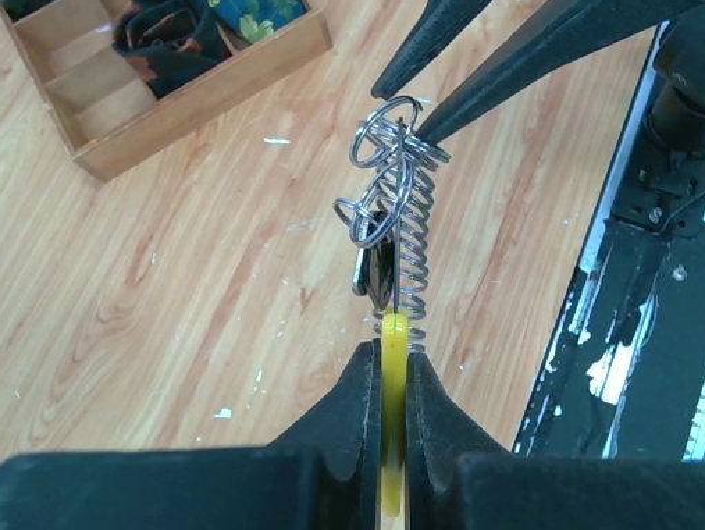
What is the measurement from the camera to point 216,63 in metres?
0.507

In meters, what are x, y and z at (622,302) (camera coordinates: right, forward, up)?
(0.219, 0.422, -0.030)

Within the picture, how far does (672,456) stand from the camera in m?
0.378

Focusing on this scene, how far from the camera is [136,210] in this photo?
0.531m

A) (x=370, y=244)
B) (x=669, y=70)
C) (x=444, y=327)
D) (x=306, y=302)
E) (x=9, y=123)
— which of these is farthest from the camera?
(x=9, y=123)

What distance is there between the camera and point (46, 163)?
567 millimetres

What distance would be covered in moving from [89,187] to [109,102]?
0.299 feet

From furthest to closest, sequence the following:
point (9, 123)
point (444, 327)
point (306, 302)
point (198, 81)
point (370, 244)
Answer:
point (9, 123) > point (198, 81) > point (306, 302) > point (444, 327) > point (370, 244)

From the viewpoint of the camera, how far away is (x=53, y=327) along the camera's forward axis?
508 mm

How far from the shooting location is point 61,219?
54.3 cm

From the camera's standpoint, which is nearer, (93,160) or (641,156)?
(641,156)

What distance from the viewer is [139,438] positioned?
46.0 cm

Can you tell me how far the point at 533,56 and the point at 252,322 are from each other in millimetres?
382

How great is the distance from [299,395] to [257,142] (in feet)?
0.798

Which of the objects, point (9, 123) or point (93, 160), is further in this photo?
point (9, 123)

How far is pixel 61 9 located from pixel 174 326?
1.132ft

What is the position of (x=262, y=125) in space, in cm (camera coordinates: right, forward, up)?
(-8.6, 53.6, 13.3)

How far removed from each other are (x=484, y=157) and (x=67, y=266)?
0.398 metres

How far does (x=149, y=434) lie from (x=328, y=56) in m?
0.387

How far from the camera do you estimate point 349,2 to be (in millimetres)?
565

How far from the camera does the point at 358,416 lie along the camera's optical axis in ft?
0.303

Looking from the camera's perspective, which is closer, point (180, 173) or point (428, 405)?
point (428, 405)

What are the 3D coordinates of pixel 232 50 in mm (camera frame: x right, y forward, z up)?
(-108, 512, 194)
